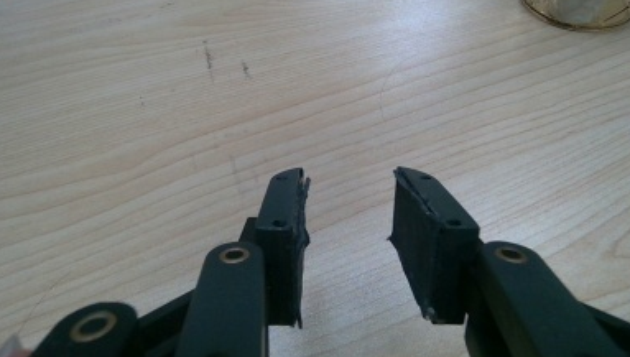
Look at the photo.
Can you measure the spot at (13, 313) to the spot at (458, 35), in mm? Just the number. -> 272
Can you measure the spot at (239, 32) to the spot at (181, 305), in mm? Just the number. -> 212
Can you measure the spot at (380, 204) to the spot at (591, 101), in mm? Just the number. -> 132
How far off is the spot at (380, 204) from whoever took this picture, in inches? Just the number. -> 6.5
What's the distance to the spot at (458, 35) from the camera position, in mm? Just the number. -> 225
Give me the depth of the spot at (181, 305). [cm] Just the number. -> 6.9
